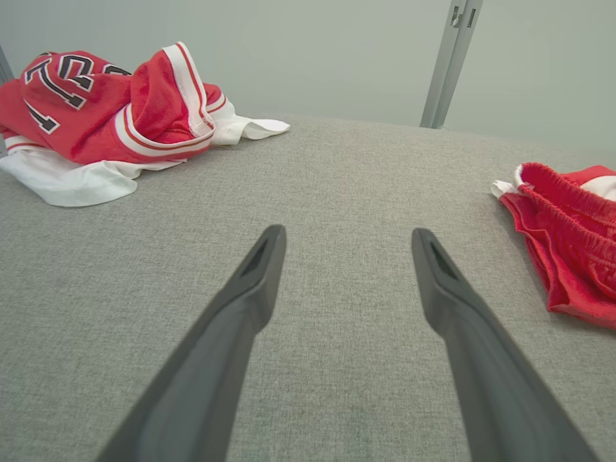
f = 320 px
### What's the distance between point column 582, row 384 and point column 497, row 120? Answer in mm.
About 725 mm.

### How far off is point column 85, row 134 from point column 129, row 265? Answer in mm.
About 139 mm.

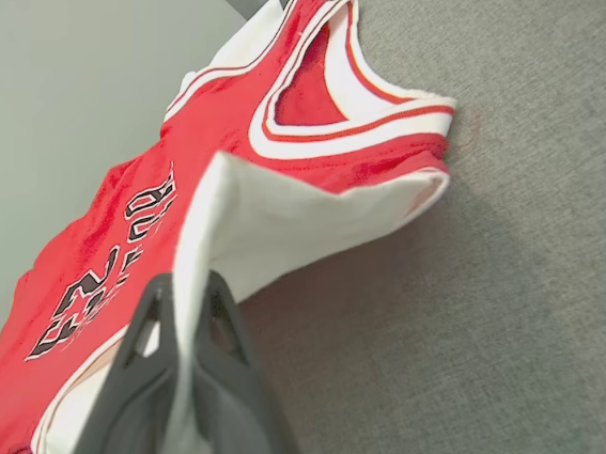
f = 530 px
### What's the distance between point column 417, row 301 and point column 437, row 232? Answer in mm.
About 25 mm.

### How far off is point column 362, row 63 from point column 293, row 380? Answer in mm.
About 148 mm.

